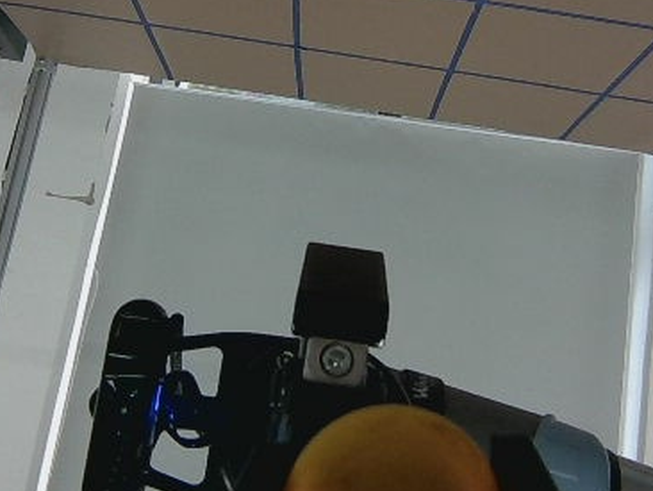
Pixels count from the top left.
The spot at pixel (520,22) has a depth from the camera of 42.5 in.
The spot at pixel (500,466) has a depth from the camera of 6.2 in.
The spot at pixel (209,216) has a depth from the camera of 102.7 in.
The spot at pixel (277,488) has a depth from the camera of 6.1 in.
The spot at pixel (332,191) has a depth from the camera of 102.4 in.
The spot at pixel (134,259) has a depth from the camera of 102.5 in.
